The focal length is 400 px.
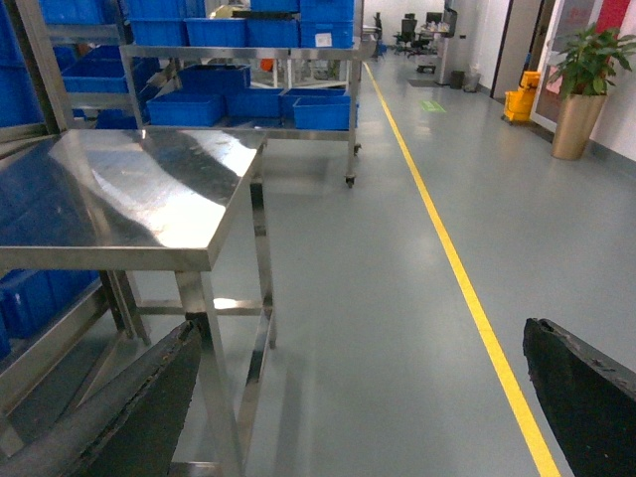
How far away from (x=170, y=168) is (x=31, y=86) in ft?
1.891

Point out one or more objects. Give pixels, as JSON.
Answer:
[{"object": "floor", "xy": [397, 297]}]

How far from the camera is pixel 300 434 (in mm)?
1178

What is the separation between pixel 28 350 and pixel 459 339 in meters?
1.387

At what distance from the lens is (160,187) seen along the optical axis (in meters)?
0.747

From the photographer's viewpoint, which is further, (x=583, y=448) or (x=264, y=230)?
(x=264, y=230)

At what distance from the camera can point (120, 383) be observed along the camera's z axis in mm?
75

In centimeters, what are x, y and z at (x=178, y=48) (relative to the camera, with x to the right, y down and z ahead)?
(-92.5, -126.8, 251.1)

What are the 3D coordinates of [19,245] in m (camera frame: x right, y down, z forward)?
(-0.427, -0.003, 0.557)

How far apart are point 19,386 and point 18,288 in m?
0.253

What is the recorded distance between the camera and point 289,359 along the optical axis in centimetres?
143.8

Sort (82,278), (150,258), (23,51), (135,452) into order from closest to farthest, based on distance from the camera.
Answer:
(135,452) → (150,258) → (23,51) → (82,278)

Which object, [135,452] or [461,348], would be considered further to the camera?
[461,348]

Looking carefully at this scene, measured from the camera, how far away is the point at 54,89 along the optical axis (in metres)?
1.032

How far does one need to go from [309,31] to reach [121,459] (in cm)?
283.2

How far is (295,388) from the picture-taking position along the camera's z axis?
52.20 inches

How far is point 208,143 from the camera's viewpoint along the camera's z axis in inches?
39.32

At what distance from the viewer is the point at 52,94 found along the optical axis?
103.2 centimetres
